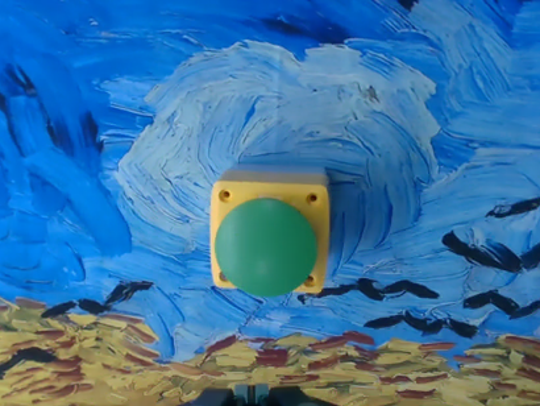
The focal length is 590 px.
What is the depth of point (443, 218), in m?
0.415
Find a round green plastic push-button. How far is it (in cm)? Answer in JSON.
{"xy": [265, 241], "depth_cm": 34.2}
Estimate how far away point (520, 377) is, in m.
0.440
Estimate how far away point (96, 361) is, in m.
0.474
